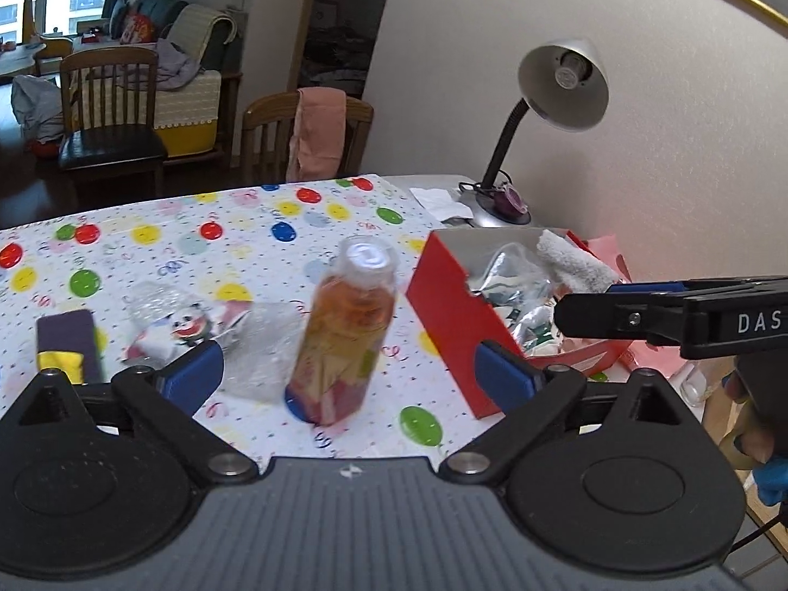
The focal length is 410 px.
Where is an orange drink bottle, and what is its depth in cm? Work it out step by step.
Position in the image: (346, 336)
Endpoints: (309, 318), (383, 343)
Size in pixels = sqrt((383 - 309)^2 + (343 - 318)^2) = 78 px
Real size ≈ 6.2 cm
Distance = focal length * real size / size in pixels = 410 * 6.2 / 78 = 32.6 cm
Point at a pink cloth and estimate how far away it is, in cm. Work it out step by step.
Position in the image: (319, 132)
Endpoints: (292, 133), (344, 139)
Size in pixels = sqrt((344 - 292)^2 + (139 - 133)^2) = 52 px
Real size ≈ 16.3 cm
Distance = focal length * real size / size in pixels = 410 * 16.3 / 52 = 128.5 cm
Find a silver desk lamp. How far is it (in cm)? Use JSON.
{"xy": [544, 113], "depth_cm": 55.7}
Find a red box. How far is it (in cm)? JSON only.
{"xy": [454, 320], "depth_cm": 44.8}
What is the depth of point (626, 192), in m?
0.71
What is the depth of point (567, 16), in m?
0.70
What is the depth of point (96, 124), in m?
1.51
